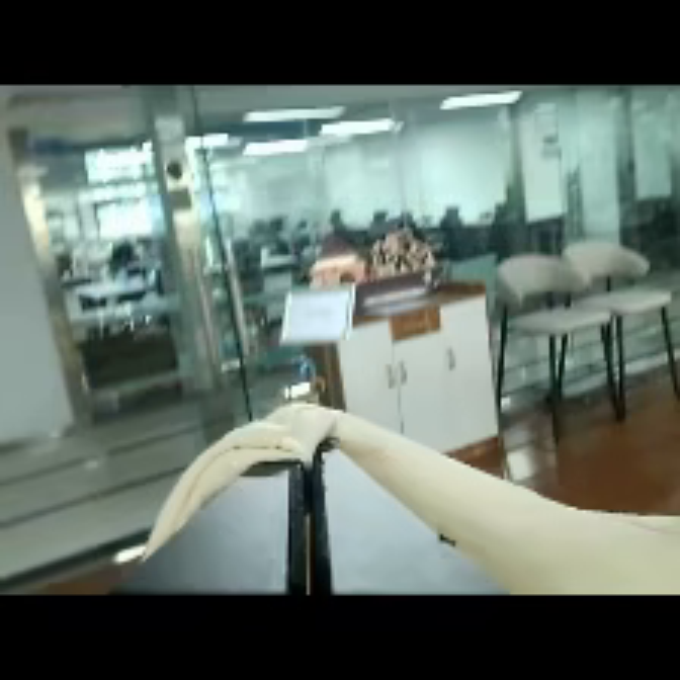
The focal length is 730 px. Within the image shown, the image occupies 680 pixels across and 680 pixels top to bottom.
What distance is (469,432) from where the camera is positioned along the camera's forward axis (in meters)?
3.19
